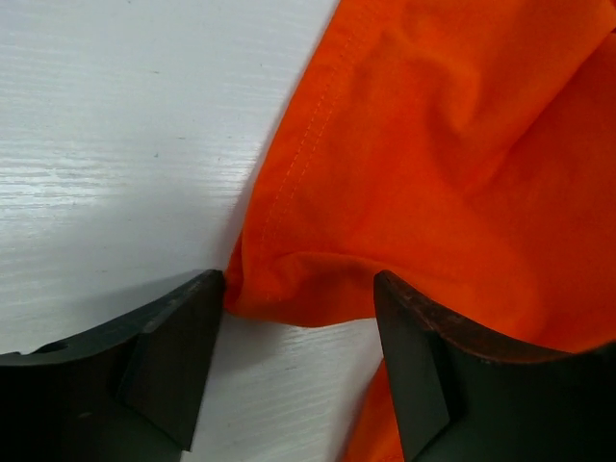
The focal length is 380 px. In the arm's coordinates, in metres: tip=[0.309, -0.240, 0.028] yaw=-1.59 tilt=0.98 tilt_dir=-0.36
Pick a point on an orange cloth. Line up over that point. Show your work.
Orange cloth: pixel (441, 154)
Going straight down, the gripper lands at: (293, 276)
Error right in the image ≈ 0.073 m
Error up in the image ≈ 0.054 m
Image right, in the arm's axes = (cos(yaw), sin(yaw)) = (cos(-1.59), sin(-1.59)) = (-0.019, -1.000)
Image up, in the arm's axes = (-sin(yaw), cos(yaw)) = (1.000, -0.019)
Move = error right × image right + error up × image up = 0.073 × (-0.019, -1.000) + 0.054 × (1.000, -0.019) = (0.053, -0.074) m
Goal = tip + move = (0.309, -0.240) + (0.053, -0.074) = (0.362, -0.314) m
Length of the move = √(0.053² + (-0.074)²) = 0.091 m
Already lined up (within 0.02 m)? 0.091 ≥ 0.02, so no
